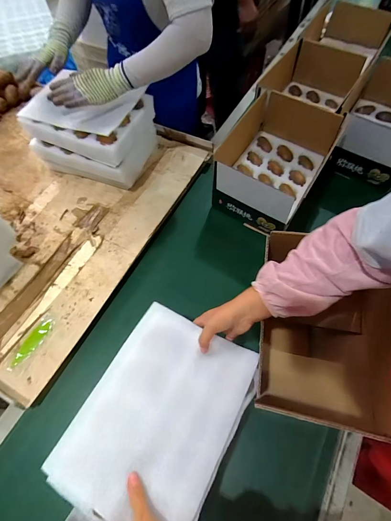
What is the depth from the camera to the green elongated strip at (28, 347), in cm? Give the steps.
Edges: (52, 319), (8, 369)
True size across the view ~ 15.2 cm
Size in pixels = sqrt((52 - 8)**2 + (369 - 319)**2) = 67 px
Focal length ~ 280 px
Depth = focal length * true size / size in pixels = 280 * 15.2 / 67 = 63.5 cm
